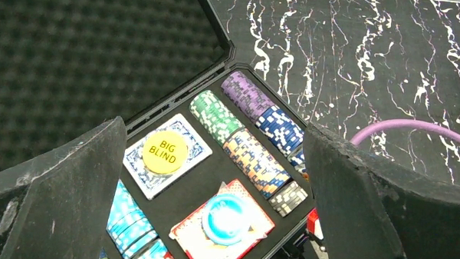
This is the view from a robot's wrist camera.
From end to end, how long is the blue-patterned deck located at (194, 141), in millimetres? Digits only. 89
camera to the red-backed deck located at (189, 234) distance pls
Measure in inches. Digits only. 13.5
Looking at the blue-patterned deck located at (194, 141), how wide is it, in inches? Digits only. 2.4
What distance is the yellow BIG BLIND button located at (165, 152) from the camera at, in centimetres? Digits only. 37.4
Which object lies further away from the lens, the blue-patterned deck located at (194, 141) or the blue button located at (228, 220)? blue-patterned deck
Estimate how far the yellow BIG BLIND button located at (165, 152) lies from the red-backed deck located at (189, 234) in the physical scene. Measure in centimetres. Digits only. 9.0
